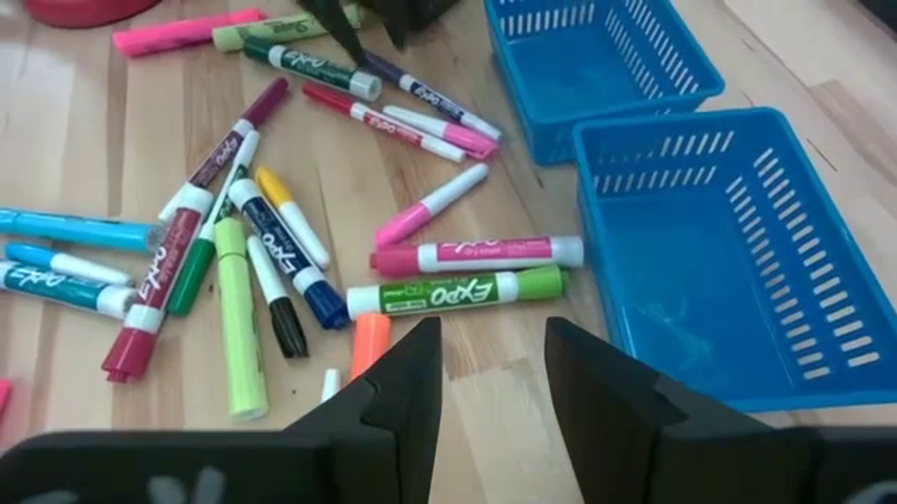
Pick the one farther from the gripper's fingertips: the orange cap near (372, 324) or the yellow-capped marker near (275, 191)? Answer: yellow-capped marker
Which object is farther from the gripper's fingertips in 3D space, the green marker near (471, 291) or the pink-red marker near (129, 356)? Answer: pink-red marker
